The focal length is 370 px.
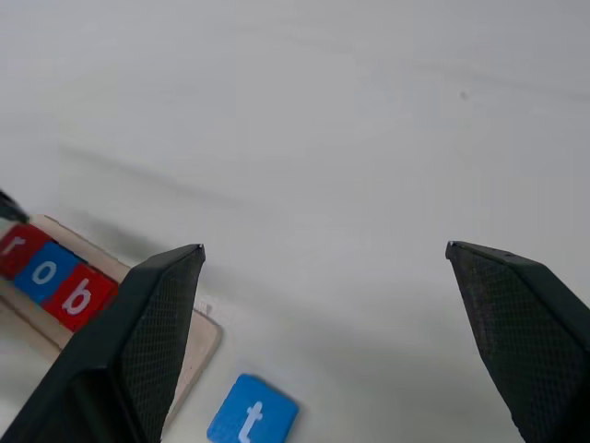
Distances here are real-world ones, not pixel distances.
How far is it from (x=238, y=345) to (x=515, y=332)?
14.5 cm

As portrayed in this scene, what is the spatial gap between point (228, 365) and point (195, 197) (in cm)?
11.1

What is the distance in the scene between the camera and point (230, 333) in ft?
0.639

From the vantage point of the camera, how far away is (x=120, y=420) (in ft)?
0.197

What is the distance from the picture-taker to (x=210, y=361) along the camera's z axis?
7.41 inches

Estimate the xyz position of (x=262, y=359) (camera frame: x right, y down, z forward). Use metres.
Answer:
(-0.015, 0.071, 0.186)

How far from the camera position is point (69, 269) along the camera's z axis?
0.661 feet

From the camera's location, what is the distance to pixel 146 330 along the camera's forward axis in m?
0.065

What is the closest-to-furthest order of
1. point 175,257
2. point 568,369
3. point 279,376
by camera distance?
1. point 568,369
2. point 175,257
3. point 279,376

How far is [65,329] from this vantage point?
19.1 centimetres

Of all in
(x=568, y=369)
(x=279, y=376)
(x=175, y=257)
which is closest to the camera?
(x=568, y=369)

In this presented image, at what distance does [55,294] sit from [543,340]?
21.6 cm

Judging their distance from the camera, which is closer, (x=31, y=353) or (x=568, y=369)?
(x=568, y=369)

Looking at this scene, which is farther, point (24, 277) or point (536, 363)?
point (24, 277)

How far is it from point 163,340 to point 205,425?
0.127m

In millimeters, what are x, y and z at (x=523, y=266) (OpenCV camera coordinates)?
(49, 10, 76)

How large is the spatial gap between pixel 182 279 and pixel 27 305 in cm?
17.3

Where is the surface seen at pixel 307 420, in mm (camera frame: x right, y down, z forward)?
(7, 93, 169)

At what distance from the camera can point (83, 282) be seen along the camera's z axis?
0.195 meters

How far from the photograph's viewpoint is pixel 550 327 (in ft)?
0.210

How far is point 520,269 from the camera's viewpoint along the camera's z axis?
0.247ft

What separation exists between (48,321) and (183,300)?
0.518 ft

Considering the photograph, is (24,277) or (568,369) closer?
(568,369)
